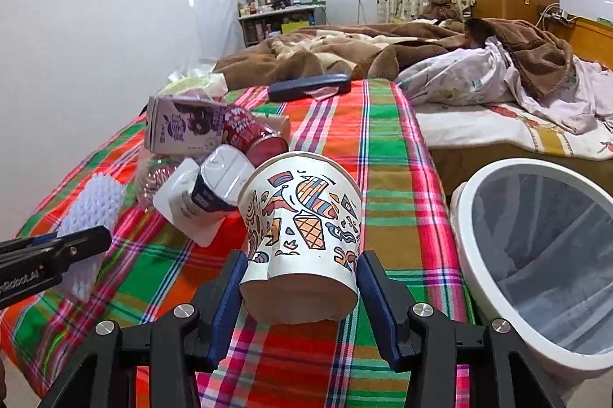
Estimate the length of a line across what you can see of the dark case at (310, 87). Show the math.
Actual size: about 14.5 cm
Endpoints: (267, 94), (350, 81)
Apparent size = sqrt((350 - 267)^2 + (94 - 81)^2) = 84 px
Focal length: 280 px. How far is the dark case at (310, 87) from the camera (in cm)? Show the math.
Depth = focal length * actual size / apparent size = 280 * 14.5 / 84 = 48.3 cm
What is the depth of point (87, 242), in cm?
13.7
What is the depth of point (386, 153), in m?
0.285
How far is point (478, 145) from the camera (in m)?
0.519
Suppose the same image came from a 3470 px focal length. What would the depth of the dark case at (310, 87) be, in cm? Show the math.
Depth = focal length * actual size / apparent size = 3470 * 14.5 / 84 = 599.0 cm
